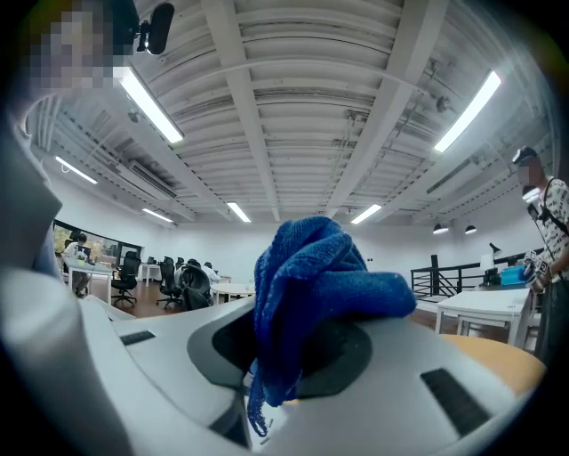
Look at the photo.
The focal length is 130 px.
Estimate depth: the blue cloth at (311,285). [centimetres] 7
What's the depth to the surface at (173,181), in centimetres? 252
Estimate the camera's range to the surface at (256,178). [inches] 104
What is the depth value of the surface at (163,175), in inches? 90
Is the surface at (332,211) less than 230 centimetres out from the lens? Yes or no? no
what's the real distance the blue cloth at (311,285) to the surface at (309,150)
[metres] 2.20
